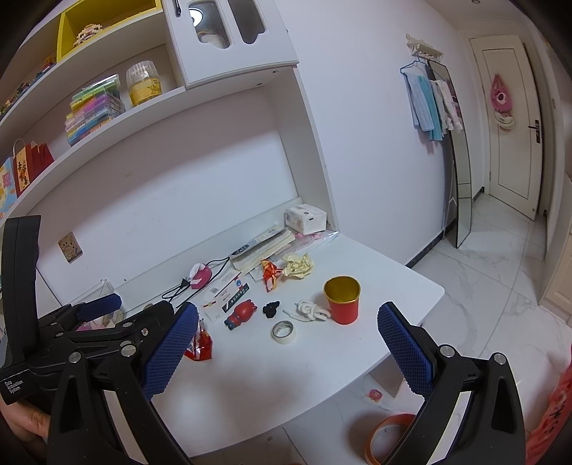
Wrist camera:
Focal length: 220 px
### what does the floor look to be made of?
Glossy marble-look tile

### How far does the spot at pixel (279, 139) lie from the point of view of this shot? Use cm.
72.0

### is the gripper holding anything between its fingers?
No, there's nothing between the fingers.

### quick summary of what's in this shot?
A black two-fingered gripper faces a white desk scattered with small items, with shelves above and a tiled hallway and white door to the right.

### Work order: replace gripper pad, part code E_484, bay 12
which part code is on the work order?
E_484

